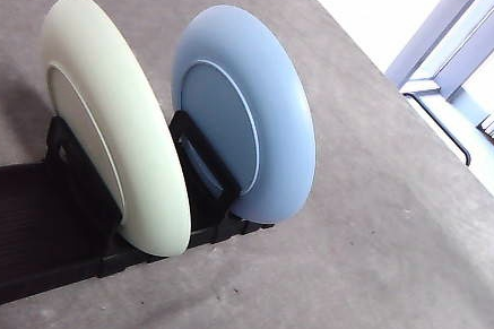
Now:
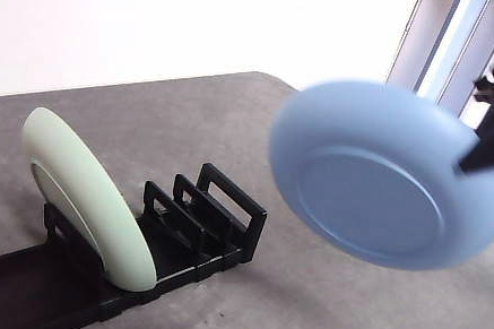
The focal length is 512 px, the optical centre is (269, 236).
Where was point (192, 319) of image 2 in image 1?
[203, 291]
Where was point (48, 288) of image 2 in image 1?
[38, 222]
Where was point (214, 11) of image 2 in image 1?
out of view
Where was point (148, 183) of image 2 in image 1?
[179, 113]
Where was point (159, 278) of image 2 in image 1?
hidden
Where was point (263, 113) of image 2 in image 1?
[300, 43]
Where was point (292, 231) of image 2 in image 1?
[318, 197]
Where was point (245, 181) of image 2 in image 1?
hidden
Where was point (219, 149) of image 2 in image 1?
hidden
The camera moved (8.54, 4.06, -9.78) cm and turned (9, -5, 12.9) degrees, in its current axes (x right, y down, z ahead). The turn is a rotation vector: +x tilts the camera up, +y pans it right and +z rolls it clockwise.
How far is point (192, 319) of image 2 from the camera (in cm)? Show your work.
Match in image 1: (203, 291)
Lens distortion: small
Without the rotation = (203, 291) rotated by (-9, 5, -12.9) degrees = (270, 382)
Shift in x = 270 - 192 = 78 px
Pixels from centre = 270 - 269 = 1 px
Depth = (focal length * move right - pixels from centre * move ahead) / shift = (512 * 8.54 - 1 * (-9.78)) / 78 = (4372.48 - (-9.78)) / 78 = 4382.26 / 78 = 56.2 cm
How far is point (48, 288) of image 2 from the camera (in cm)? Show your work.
Match in image 1: (38, 222)
Lens distortion: small
Without the rotation = (38, 222) rotated by (-9, 5, -12.9) degrees = (98, 348)
Shift in y = 348 - 288 = 60 px
Pixels from centre = 348 - 236 = 112 px
Depth = (focal length * move down - pixels from centre * move ahead) / shift = (512 * 4.06 - 112 * (-9.78)) / 60 = (2078.72 - (-1095.36)) / 60 = 3174.08 / 60 = 52.9 cm
